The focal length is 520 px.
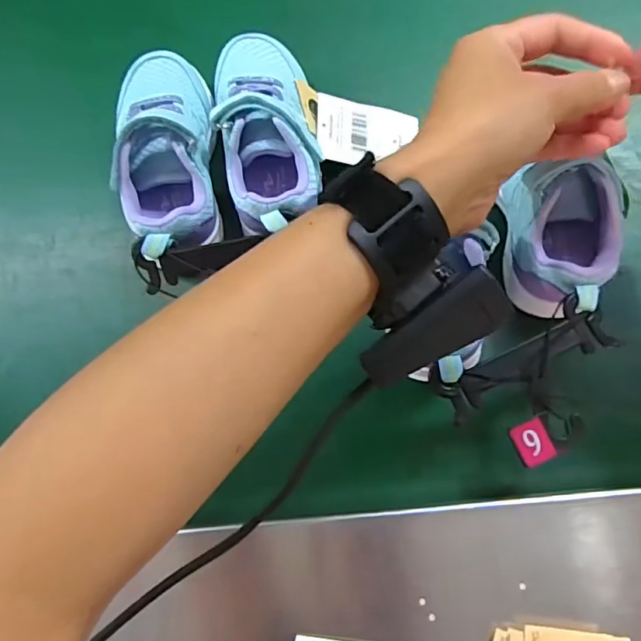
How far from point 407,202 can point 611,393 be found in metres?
0.21

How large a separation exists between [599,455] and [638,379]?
0.187ft

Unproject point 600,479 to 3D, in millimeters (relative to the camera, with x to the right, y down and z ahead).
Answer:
(169, 96, 312)

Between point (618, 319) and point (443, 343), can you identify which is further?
point (618, 319)

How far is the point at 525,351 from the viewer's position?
0.28m

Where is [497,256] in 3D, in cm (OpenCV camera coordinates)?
(11.9, -4.3, 34.9)

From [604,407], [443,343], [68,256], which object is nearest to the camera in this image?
[443,343]

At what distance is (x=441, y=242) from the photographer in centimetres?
20.8

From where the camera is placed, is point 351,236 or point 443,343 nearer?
point 351,236

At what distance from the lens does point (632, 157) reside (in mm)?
364

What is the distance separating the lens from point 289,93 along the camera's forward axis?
34.7 centimetres

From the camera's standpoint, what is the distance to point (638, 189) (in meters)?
0.36

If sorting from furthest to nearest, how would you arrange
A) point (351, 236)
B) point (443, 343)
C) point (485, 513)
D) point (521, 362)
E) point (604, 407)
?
point (485, 513)
point (604, 407)
point (521, 362)
point (443, 343)
point (351, 236)

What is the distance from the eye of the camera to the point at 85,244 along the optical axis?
0.38 m

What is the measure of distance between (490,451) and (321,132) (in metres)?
0.23

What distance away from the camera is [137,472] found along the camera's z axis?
0.533 feet

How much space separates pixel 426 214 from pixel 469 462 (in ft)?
0.61

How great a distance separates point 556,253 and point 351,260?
19.9 cm

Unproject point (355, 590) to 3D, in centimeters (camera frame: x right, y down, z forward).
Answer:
(3.7, 29.3, 56.2)

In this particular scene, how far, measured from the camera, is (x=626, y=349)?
0.33 m

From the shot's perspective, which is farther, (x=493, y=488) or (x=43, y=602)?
(x=493, y=488)

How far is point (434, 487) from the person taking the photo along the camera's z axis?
0.33 meters

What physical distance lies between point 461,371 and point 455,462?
0.08 metres
